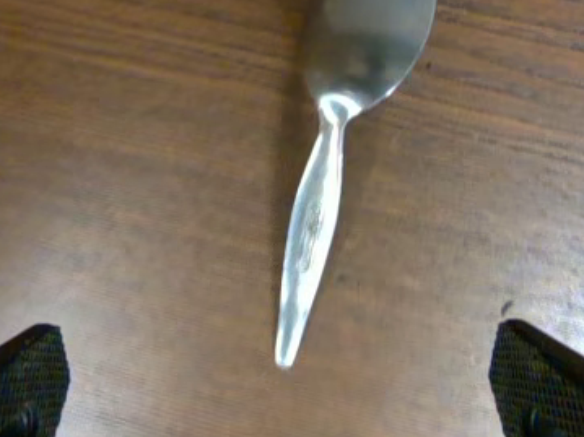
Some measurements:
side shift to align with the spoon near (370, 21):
0.8 inches to the right.
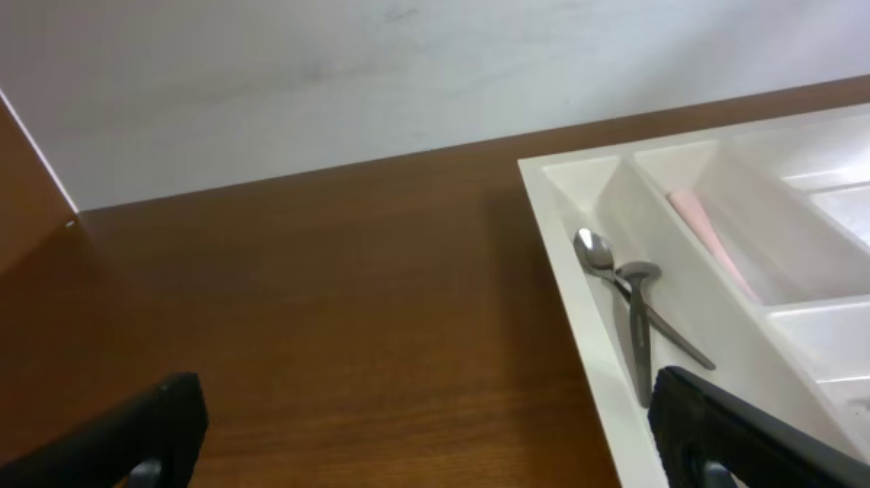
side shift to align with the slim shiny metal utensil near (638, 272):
6.0 inches to the right.
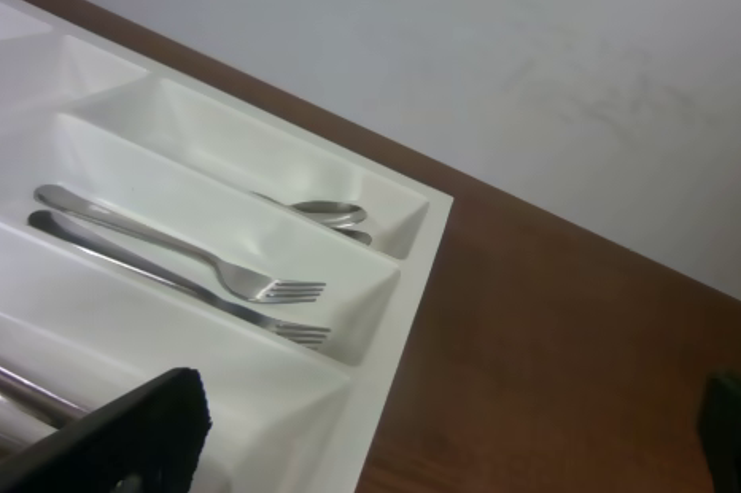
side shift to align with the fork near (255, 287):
4.9 inches to the left.
